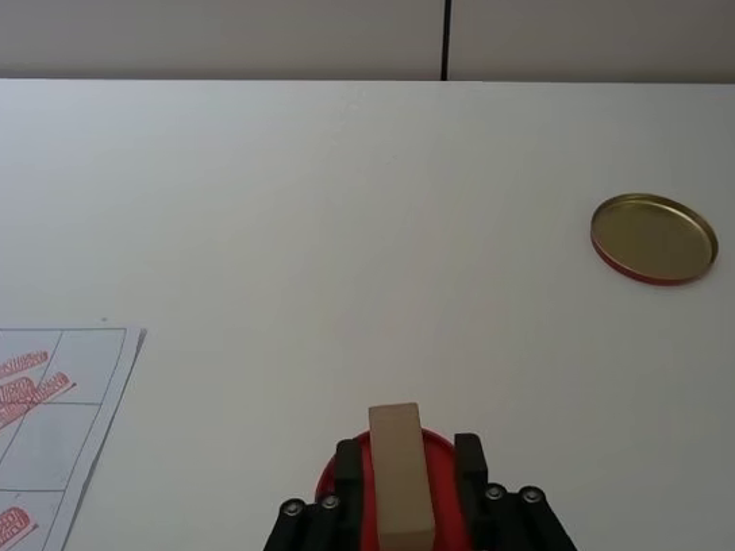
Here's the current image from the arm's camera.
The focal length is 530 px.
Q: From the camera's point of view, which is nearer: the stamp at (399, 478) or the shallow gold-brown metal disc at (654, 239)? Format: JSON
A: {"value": "stamp"}
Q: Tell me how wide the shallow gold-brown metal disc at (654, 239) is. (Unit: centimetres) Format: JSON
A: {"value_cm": 6.3}
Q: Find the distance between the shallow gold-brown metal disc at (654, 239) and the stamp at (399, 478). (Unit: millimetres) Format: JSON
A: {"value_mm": 195}
